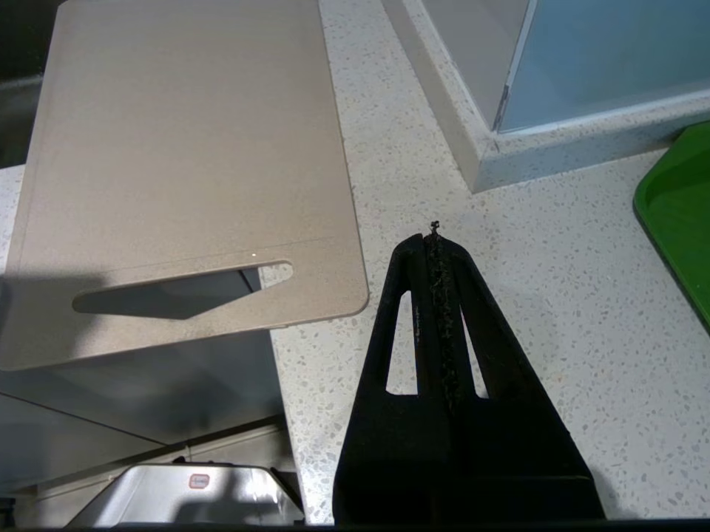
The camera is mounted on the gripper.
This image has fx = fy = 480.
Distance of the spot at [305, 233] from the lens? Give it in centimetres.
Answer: 35
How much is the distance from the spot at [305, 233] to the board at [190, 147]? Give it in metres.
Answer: 0.12
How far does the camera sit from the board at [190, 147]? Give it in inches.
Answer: 15
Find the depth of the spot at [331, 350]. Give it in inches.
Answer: 12
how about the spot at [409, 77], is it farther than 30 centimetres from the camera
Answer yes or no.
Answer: Yes
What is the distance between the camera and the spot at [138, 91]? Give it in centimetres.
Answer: 41
